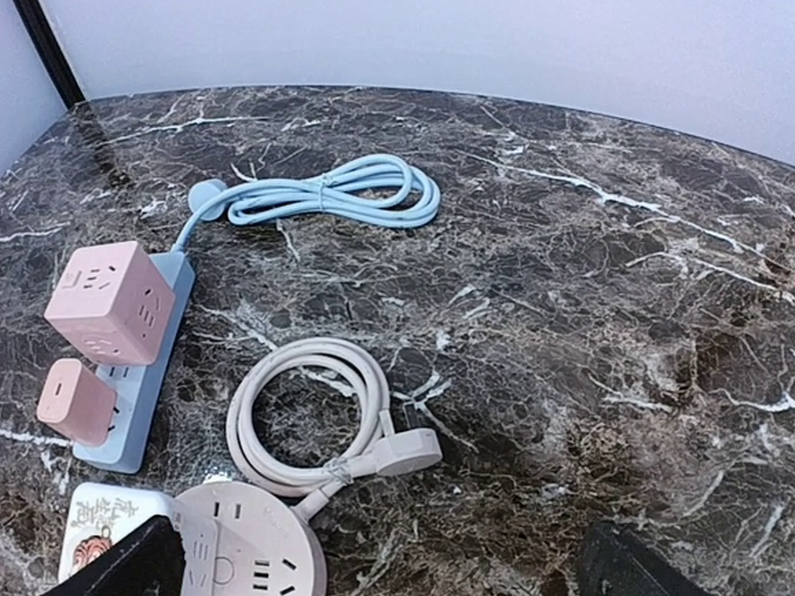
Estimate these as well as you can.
Query: During a left-to-right gripper sweep in the camera's view, is the pink cube at (110,304) reached before or after the gripper's present spot?
Result: before
Query: From the camera's view, to sweep the blue power strip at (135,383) away from the gripper, do you sweep to the right?
Result: no
